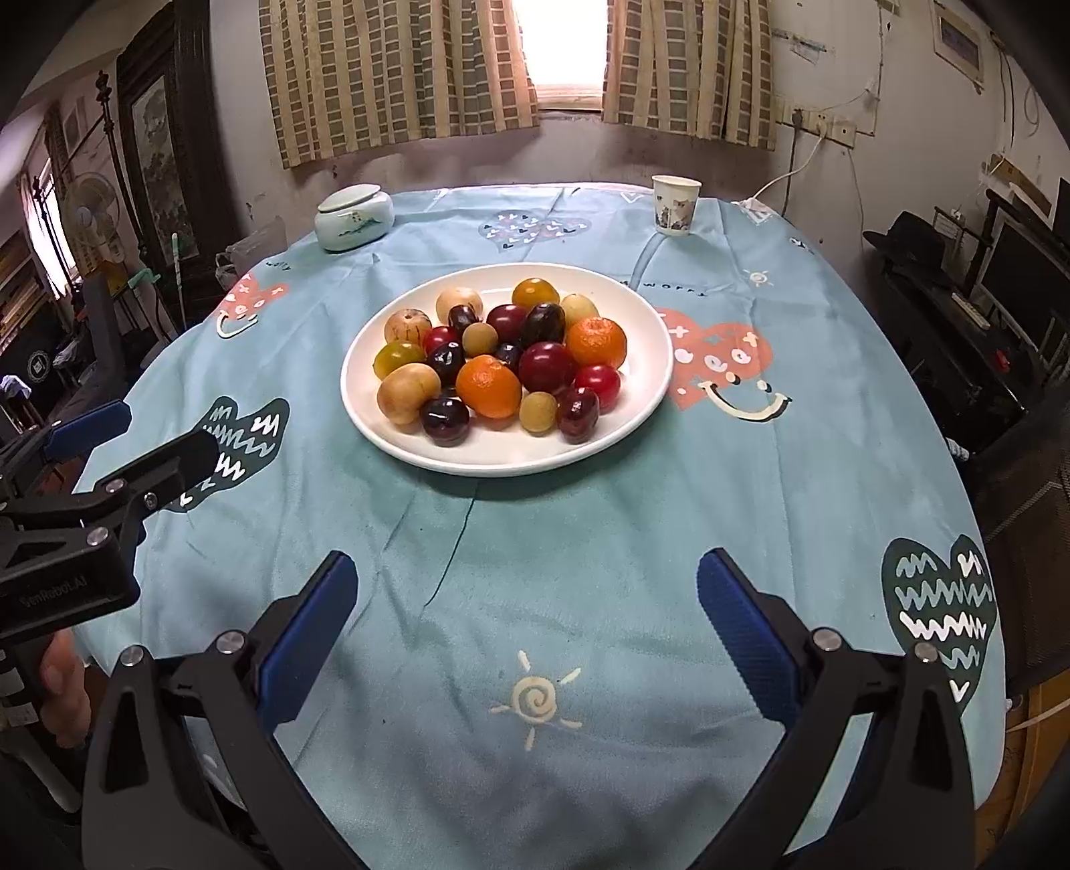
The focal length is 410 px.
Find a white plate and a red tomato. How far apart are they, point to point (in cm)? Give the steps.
White plate: at (499, 451), depth: about 26.9 cm
Red tomato: at (603, 379), depth: about 27.2 cm
Difference across the image: about 8.4 cm
Depth difference = 27.2 - 26.9 = 0.3 cm
Distance = sqrt(difference across the image^2 + depth difference^2) = sqrt(8.4^2 + 0.3^2) = 8.4 cm
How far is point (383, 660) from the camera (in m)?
0.18
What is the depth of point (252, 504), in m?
0.25
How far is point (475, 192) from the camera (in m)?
0.69
